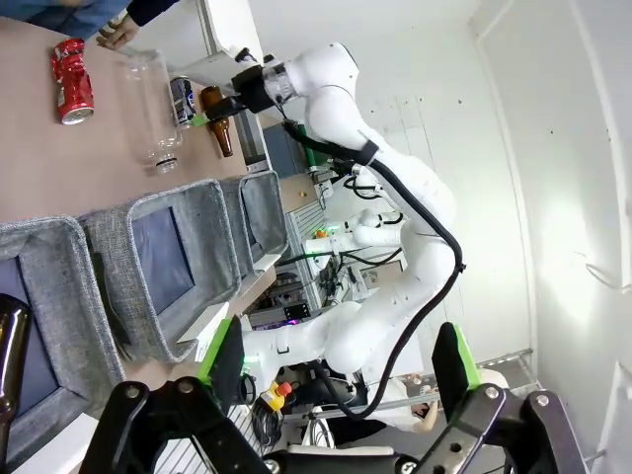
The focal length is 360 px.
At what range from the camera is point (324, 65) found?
624 mm

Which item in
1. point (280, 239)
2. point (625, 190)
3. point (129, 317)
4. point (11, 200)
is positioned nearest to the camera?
point (11, 200)

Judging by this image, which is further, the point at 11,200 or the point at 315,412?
the point at 315,412

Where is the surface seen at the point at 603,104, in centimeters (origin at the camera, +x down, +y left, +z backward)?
(-86.2, -179.4, -159.6)

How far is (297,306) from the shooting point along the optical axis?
2.155 m

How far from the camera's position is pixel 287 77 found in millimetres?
642

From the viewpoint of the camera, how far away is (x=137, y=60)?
607 mm

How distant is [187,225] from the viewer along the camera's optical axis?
2.138 ft

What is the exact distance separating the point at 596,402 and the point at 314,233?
2797mm

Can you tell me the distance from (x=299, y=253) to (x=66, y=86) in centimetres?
171.8

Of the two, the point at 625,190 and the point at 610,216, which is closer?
the point at 625,190

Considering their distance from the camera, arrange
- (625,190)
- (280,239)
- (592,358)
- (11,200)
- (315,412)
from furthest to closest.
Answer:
(592,358) > (625,190) > (315,412) > (280,239) > (11,200)

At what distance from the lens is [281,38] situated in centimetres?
268.4

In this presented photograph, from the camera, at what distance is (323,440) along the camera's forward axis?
120.5 cm

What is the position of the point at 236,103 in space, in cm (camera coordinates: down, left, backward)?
(-28.2, 16.1, -67.8)

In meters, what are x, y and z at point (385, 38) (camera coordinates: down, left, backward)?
(-1.812, -0.617, -2.791)

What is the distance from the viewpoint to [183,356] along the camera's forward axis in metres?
0.454

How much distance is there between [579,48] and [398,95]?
1623mm

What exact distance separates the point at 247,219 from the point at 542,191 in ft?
8.799

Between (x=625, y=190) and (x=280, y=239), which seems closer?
(x=280, y=239)

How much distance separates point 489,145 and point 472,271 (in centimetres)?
118.9

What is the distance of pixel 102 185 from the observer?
0.480 metres

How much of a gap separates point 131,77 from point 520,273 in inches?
139.78
